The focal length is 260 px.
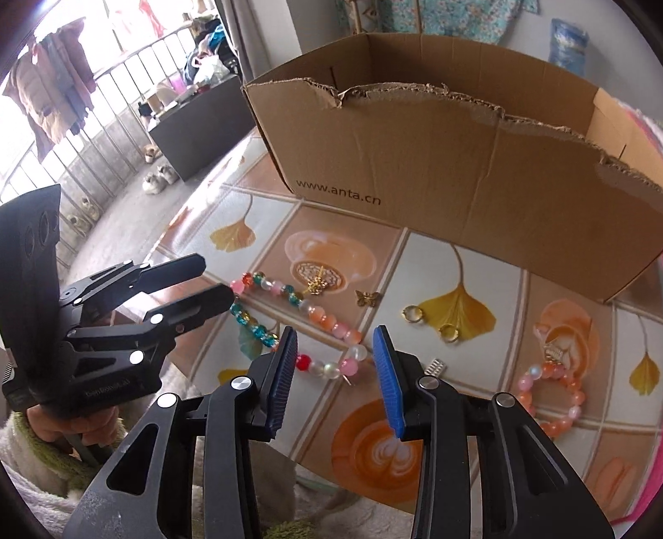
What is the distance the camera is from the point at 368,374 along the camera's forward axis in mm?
145

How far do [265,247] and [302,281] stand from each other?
0.05 metres

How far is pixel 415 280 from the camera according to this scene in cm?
17.0

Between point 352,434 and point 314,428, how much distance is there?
2.3 cm

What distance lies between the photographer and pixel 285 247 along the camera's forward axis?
0.686ft

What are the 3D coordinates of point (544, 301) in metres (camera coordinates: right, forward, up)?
(0.152, 0.137, -0.023)

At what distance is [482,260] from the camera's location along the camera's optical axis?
16.6cm

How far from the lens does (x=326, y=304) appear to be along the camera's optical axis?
0.576ft

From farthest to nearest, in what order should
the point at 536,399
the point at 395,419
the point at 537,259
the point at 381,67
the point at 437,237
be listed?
the point at 381,67
the point at 437,237
the point at 537,259
the point at 536,399
the point at 395,419

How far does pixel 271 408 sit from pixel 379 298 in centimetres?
11.3

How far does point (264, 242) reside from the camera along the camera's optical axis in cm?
21.7

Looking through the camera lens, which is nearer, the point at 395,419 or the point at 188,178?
the point at 395,419

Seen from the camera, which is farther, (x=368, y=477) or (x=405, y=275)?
(x=405, y=275)

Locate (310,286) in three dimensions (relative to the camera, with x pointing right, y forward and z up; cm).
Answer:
(-1.5, 18.5, -1.2)

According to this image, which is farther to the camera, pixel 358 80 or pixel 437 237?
pixel 358 80

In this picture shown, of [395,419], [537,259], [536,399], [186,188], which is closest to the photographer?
[395,419]

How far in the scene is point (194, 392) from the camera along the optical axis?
157 mm

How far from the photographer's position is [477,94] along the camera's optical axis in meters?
0.19

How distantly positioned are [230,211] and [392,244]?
170 millimetres

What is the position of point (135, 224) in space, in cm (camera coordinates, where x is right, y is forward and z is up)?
(-118.2, 120.7, 27.5)

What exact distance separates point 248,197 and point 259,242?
69mm

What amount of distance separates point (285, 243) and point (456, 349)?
0.15m

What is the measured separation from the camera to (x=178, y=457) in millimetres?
49
